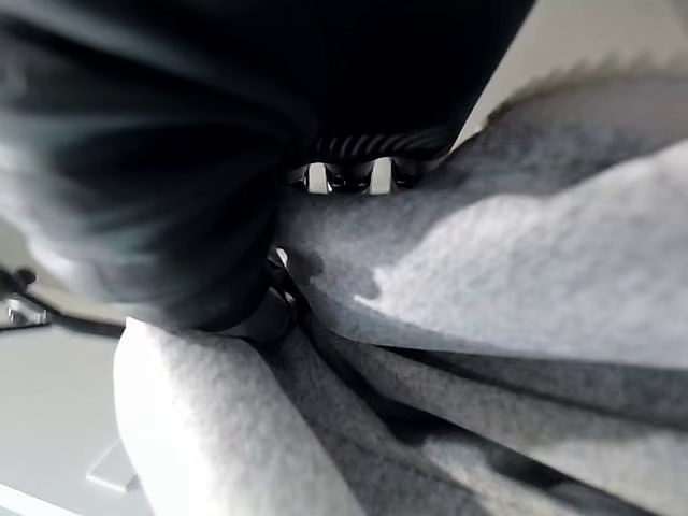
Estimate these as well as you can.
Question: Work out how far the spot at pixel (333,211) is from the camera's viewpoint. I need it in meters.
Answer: 0.074 m

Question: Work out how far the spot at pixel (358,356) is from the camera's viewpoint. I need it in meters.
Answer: 0.081 m

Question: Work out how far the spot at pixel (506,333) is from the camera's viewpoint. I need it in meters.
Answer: 0.062 m

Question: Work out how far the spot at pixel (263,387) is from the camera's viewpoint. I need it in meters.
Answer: 0.071 m

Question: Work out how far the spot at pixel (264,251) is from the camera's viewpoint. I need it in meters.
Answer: 0.073 m

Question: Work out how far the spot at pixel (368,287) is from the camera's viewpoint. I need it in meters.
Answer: 0.071 m

